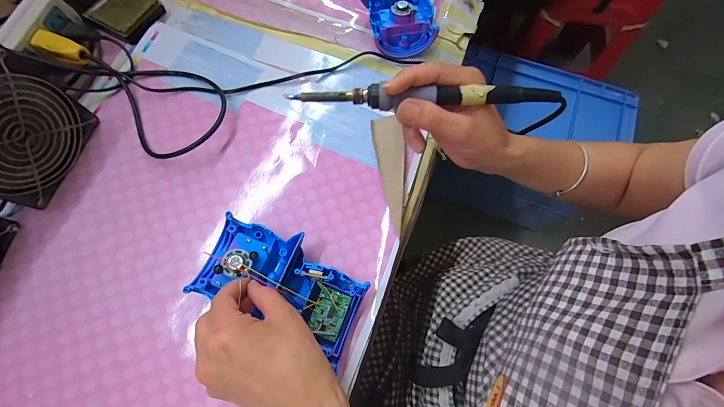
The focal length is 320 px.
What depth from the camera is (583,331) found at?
198 millimetres

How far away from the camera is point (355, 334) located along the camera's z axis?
1.023 ft

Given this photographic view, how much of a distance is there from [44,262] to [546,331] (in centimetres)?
46.2

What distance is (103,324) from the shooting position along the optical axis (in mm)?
308

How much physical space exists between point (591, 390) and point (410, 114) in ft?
0.68

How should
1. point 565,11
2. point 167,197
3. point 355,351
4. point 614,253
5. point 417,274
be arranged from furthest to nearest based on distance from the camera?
1. point 565,11
2. point 417,274
3. point 167,197
4. point 355,351
5. point 614,253

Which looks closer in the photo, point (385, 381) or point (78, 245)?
point (78, 245)

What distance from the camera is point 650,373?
0.16 metres

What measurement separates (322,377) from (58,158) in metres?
0.36

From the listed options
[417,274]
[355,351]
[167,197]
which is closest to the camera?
[355,351]

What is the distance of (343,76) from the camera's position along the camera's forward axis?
401mm

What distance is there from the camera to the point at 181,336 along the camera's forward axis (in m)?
0.30

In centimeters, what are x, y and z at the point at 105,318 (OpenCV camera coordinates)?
(-25.0, 11.3, 30.9)

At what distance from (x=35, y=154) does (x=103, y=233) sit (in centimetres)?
9.9

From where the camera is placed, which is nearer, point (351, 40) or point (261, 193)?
point (261, 193)

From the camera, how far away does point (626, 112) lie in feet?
2.75

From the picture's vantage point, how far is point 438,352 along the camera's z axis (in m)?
0.39

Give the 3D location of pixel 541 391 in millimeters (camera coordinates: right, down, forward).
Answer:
(113, 118, 199)

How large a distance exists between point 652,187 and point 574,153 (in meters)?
0.10

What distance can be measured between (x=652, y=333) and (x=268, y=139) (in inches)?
14.53

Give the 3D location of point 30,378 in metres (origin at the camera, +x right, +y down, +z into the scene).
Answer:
(-0.305, 0.161, 0.291)

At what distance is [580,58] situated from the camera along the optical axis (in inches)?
53.48

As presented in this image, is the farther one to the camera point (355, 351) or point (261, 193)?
point (261, 193)
